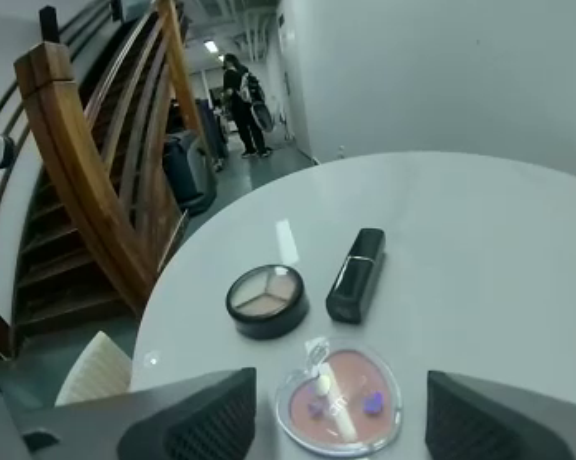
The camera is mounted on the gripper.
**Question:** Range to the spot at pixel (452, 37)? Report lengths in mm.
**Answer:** 481 millimeters

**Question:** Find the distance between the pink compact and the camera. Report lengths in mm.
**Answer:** 98 millimeters

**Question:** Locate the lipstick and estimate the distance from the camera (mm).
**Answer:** (358, 272), 142 millimeters

